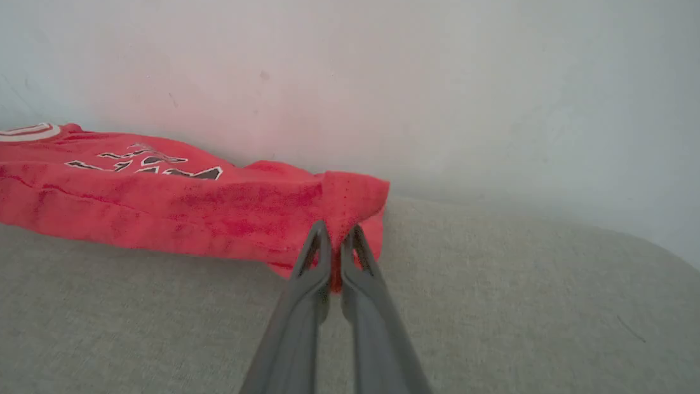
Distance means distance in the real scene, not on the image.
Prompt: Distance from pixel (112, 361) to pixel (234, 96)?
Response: 26.5 cm.

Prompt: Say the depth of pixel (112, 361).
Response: 17.2 cm.

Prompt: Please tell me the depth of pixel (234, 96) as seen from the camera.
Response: 34.0 cm.

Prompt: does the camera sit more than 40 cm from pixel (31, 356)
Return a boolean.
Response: False

